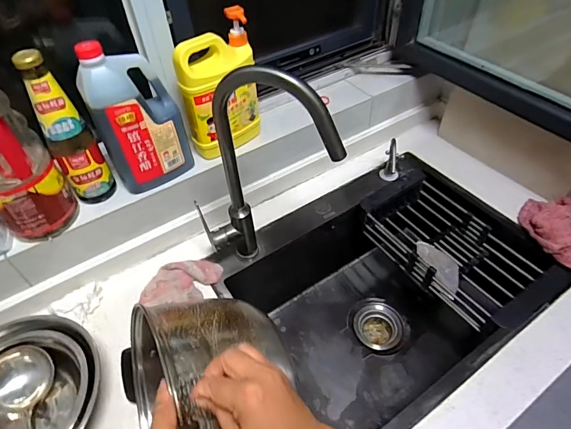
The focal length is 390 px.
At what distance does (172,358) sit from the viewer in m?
0.383

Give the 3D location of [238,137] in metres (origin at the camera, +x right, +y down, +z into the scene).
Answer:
(-0.093, -0.153, 0.758)

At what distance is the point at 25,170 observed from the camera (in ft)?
1.810

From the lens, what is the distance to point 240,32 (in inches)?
26.49

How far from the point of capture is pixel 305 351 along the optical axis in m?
0.851

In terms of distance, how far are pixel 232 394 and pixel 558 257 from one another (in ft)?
2.212

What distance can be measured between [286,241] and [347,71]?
0.463 m

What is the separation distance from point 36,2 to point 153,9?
0.657m

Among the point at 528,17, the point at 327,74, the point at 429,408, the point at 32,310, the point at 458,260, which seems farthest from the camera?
the point at 528,17

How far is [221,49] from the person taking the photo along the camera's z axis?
2.142 feet

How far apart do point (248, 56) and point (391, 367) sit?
67.1cm

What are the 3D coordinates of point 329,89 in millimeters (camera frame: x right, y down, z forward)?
(107, -308, 948)

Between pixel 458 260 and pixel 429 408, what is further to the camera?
pixel 458 260

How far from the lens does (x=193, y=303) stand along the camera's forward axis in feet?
1.548

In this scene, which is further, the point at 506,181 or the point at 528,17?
the point at 528,17

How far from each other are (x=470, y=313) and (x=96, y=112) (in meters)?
0.731

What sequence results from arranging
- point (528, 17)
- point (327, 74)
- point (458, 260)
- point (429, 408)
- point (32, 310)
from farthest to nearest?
point (528, 17), point (327, 74), point (458, 260), point (32, 310), point (429, 408)

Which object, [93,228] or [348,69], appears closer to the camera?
[93,228]

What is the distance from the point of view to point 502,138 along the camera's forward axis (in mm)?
845

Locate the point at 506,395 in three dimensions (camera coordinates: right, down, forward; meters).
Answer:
(0.326, 0.266, 0.592)

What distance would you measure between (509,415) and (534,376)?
0.278 ft

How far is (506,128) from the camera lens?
2.670ft

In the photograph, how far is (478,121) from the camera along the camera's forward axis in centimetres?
86.8
